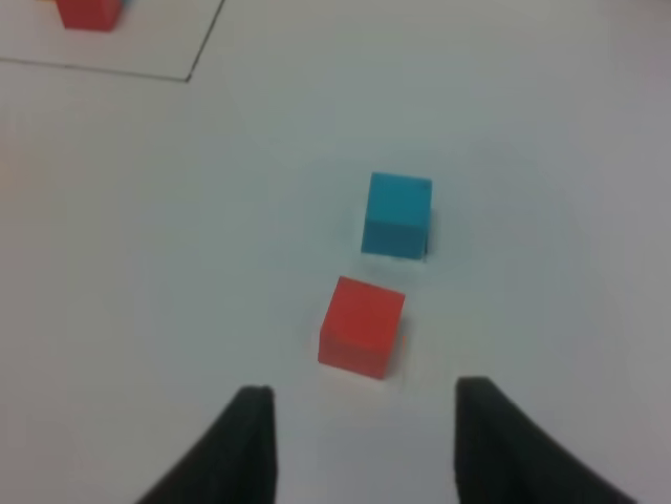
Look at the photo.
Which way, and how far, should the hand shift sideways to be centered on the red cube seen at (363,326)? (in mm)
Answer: Right: 18 millimetres
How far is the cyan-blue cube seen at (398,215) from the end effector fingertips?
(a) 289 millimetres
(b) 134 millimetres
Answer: (a)
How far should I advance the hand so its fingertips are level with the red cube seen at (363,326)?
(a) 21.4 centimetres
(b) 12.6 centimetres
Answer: (a)
